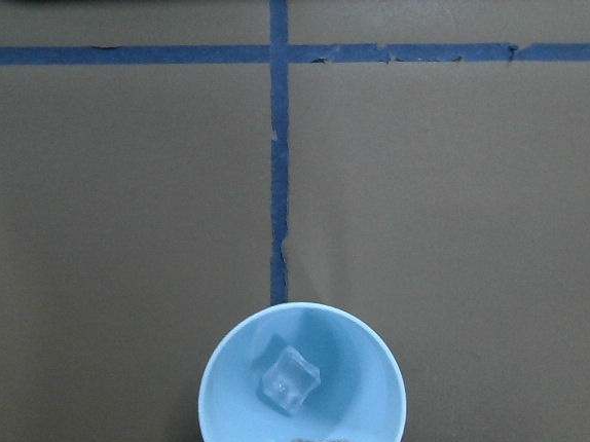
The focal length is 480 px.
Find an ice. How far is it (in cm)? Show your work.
Location: (291, 379)
Opposite edges: (272, 400), (306, 360)
Span in pixels = sqrt((306 - 272)**2 + (400 - 360)**2) = 52 px
Physical span ~ 2.7 cm
Distance = focal length * physical span / span in pixels = 480 * 2.7 / 52 = 24.9 cm
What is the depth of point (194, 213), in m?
0.258
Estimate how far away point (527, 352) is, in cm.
25.6
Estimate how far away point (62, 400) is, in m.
0.258
